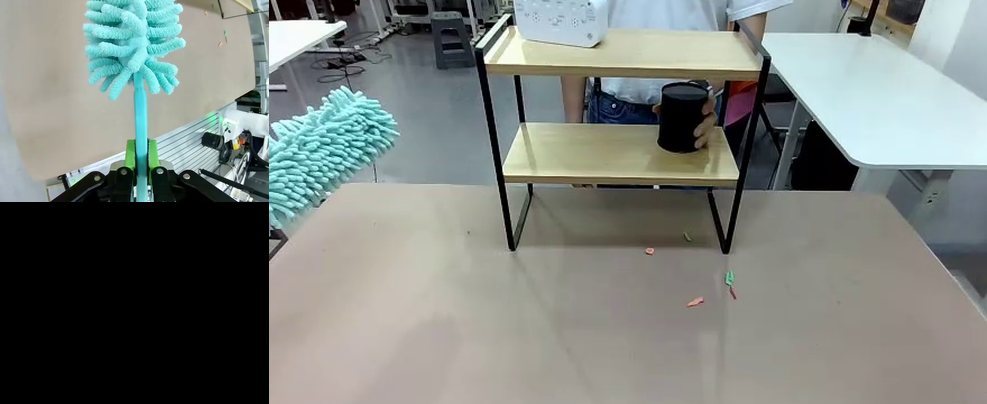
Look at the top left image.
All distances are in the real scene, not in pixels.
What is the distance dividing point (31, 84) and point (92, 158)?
0.722 feet

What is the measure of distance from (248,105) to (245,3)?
2.008m

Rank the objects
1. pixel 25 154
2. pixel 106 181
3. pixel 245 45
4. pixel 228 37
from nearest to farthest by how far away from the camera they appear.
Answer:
1. pixel 106 181
2. pixel 25 154
3. pixel 228 37
4. pixel 245 45

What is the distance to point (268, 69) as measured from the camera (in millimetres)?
1506

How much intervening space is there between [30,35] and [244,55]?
94.2 centimetres

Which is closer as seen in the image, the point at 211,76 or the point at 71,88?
the point at 71,88

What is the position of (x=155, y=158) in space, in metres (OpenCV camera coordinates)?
(0.016, 0.043, 0.119)

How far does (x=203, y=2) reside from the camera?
537mm

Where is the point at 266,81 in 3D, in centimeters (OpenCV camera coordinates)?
(150.2, -22.7, 146.6)

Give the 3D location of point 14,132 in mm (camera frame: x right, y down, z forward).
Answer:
(-249, 64, 277)

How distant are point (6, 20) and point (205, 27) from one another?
622mm

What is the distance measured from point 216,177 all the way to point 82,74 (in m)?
0.652

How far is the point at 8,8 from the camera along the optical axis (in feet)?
0.777

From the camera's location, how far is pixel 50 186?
3.503 feet

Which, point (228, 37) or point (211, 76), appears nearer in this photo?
point (211, 76)

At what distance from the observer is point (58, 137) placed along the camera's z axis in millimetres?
329

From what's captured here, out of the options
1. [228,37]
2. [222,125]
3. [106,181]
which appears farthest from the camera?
[222,125]

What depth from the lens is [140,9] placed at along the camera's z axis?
9.1cm

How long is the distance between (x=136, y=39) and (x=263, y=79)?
79.73 inches

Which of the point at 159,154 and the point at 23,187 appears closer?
the point at 159,154

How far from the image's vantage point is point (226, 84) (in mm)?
650

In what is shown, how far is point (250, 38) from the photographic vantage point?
797 mm

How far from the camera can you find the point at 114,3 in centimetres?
9.7
